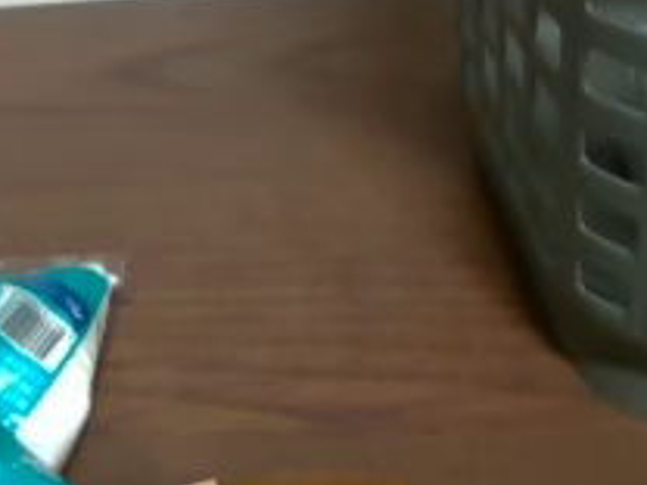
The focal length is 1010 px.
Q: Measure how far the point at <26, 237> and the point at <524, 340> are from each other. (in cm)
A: 19.6 cm
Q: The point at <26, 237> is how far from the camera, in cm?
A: 40.5 cm
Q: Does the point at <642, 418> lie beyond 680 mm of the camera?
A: no
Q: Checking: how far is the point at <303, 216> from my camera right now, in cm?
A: 42.1 cm
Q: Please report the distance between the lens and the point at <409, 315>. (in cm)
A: 37.2 cm
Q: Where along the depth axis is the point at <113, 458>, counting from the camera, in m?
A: 0.315 m
